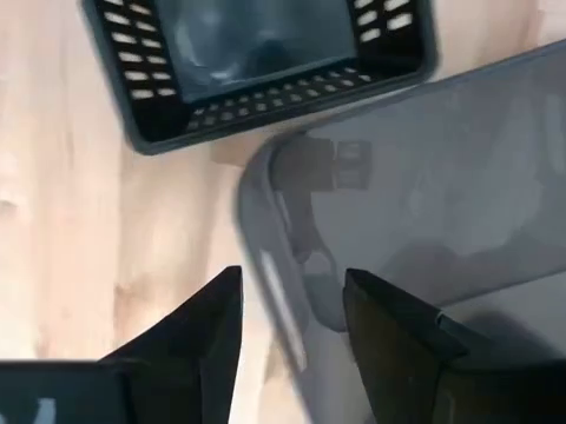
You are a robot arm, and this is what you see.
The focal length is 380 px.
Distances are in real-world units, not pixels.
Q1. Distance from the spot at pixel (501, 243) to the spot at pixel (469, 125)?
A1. Estimated: 0.069 metres.

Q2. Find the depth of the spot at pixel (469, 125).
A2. Roughly 0.195 metres.

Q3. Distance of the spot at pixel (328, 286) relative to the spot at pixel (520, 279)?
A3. About 0.110 metres.

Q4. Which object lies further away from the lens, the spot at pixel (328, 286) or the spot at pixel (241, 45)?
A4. It's the spot at pixel (328, 286).

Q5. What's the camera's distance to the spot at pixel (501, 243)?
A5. I'd estimate 0.216 metres.

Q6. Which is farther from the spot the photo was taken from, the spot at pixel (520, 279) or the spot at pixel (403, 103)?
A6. The spot at pixel (520, 279), it's more distant.

